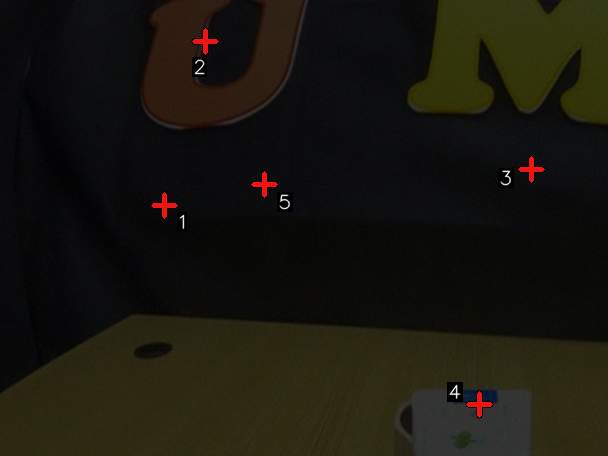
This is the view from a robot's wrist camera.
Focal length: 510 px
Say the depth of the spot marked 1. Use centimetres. Depth: 76.9 cm.
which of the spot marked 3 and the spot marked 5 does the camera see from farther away The spot marked 5 sits farther back.
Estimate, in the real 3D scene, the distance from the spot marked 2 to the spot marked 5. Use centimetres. They're about 29.8 cm apart.
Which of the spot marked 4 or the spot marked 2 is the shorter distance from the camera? Going with the spot marked 4.
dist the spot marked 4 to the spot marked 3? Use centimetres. It comes to 54.9 cm.
